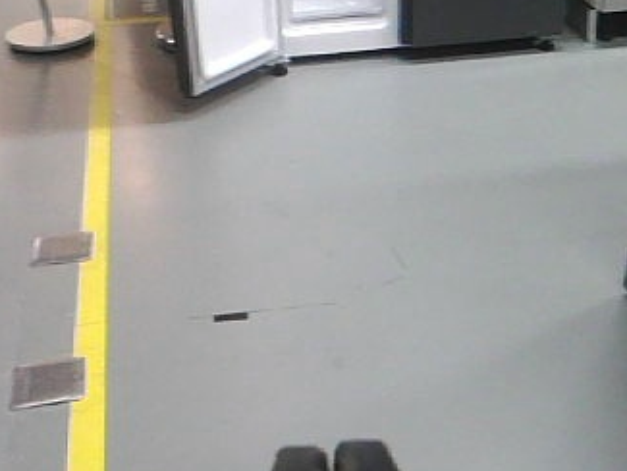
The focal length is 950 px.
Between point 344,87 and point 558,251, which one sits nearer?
point 558,251

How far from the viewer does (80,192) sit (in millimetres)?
2170

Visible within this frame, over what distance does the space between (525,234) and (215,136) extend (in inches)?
34.21

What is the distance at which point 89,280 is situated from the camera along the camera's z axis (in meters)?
1.843

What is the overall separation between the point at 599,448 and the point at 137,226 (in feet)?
3.494

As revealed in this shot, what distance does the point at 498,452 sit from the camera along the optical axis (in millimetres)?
1385

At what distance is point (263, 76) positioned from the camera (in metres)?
2.748

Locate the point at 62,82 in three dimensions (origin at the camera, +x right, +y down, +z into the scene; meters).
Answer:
(-0.718, -0.438, 2.772)

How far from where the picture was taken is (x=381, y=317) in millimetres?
1696

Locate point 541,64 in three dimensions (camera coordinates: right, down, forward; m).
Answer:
(0.646, -0.484, 2.726)

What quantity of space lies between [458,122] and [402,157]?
0.240 meters

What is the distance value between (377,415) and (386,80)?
4.662 ft

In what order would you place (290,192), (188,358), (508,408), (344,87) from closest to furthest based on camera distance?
(508,408)
(188,358)
(290,192)
(344,87)

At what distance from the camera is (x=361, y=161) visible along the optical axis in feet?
7.375

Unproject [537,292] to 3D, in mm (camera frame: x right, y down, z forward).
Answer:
(409, 105, 1739)

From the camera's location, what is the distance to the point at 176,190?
2.158 meters

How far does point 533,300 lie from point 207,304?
59.4cm

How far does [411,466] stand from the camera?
1.370 metres

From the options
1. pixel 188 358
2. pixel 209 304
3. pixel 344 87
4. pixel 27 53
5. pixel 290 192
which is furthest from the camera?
pixel 27 53

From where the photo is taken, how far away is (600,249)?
1.857 meters

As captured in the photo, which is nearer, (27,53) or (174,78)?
(174,78)

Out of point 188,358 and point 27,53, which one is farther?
point 27,53

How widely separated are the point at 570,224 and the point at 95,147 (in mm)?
1164
